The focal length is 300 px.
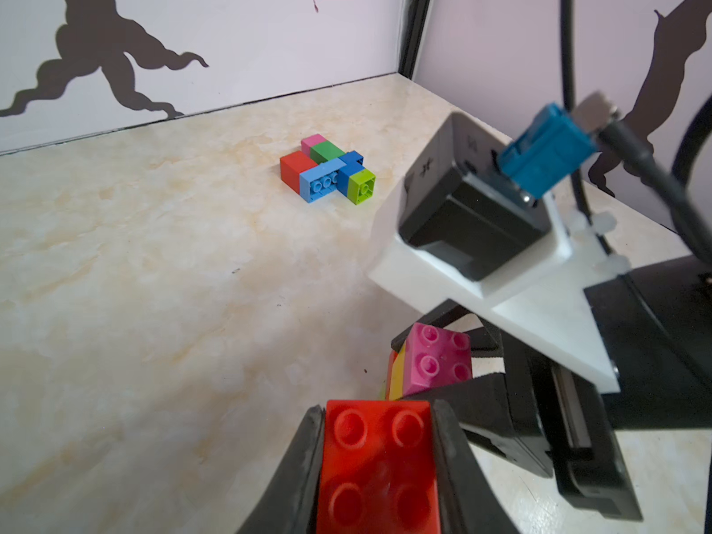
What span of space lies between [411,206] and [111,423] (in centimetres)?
26.2

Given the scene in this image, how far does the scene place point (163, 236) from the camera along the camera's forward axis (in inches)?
12.77

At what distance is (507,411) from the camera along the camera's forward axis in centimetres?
10.8

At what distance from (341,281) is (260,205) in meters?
0.141

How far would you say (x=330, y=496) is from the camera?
2.56 inches

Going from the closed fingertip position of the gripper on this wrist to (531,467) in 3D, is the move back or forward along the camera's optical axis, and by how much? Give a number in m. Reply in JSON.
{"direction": "forward", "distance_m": 0.037}

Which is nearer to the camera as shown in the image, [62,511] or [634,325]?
[634,325]

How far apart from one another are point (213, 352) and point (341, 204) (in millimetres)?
220

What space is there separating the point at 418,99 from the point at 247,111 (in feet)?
1.163

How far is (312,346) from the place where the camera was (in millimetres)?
272

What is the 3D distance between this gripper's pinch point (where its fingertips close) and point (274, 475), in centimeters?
4.1

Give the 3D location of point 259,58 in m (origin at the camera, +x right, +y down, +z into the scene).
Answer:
(-0.172, -0.350, 0.534)

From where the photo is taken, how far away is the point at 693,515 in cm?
22.7

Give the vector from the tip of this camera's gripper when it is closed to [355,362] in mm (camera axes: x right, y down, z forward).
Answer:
(-5, 31, 172)

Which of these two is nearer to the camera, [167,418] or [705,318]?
[705,318]

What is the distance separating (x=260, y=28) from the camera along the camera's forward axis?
1.667ft

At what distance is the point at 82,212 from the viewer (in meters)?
0.329

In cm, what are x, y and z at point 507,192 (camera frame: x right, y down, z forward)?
(3.4, -1.6, 6.6)

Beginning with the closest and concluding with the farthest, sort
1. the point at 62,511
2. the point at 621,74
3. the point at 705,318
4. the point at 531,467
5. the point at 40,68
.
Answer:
the point at 705,318
the point at 531,467
the point at 62,511
the point at 40,68
the point at 621,74

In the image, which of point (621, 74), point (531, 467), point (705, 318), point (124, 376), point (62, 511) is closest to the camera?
point (705, 318)

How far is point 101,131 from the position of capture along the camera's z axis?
0.442 m

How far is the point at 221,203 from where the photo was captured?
0.365m

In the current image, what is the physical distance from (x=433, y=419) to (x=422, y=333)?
0.252 feet

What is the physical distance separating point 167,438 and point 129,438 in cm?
2.4

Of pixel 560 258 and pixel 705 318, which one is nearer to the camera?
pixel 560 258

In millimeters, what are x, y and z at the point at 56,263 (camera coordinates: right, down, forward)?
(-275, -3, 290)

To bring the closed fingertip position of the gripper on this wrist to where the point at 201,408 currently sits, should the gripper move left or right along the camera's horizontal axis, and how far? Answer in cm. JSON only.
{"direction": "left", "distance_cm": 12.0}
